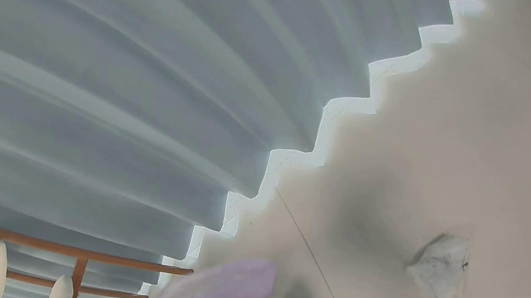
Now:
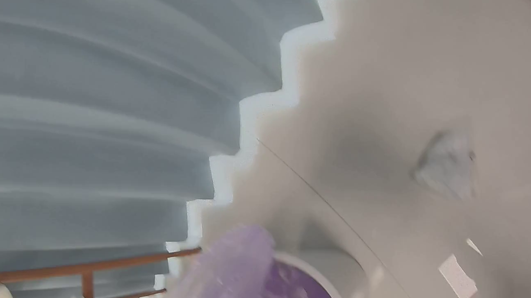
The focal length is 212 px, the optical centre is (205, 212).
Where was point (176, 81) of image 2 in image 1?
[217, 116]
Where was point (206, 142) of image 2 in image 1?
[227, 177]
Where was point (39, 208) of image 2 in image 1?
[59, 187]
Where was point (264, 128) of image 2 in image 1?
[285, 180]
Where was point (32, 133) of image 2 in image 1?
[75, 120]
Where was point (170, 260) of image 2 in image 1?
[161, 273]
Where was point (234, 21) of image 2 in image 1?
[285, 77]
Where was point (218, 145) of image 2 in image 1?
[238, 183]
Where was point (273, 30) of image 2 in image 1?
[320, 94]
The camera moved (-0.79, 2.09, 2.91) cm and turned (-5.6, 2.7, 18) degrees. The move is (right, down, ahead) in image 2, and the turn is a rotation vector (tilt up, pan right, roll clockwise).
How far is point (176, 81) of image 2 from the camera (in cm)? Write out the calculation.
Same point in image 1: (217, 116)
Lens distortion: too large to triangulate
Depth by eye ≈ 40.4 cm
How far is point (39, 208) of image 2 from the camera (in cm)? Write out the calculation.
Same point in image 1: (59, 187)
Lens distortion: too large to triangulate
Depth by eye ≈ 44.6 cm
